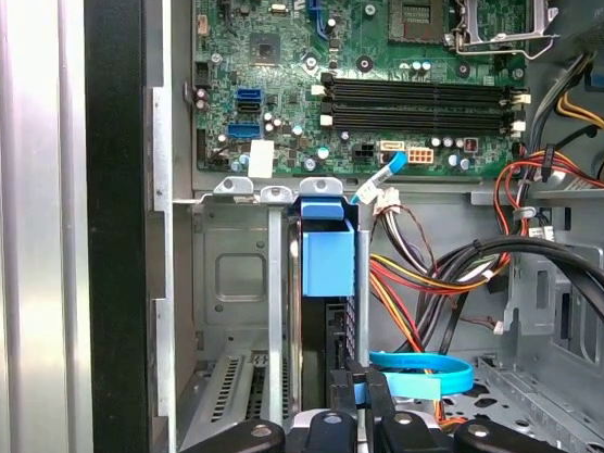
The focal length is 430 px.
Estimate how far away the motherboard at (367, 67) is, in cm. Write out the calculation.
Real span ≈ 24.1 cm
Edges: (194, 67), (524, 67)
Span in the image = 524 - 194 = 330 px
Distance from the camera = focal length · real span / span in the image = 430 · 24.1 / 330 = 31.4 cm
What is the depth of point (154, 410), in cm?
15.6
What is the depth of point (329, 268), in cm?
17.3
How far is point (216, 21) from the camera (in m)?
0.30
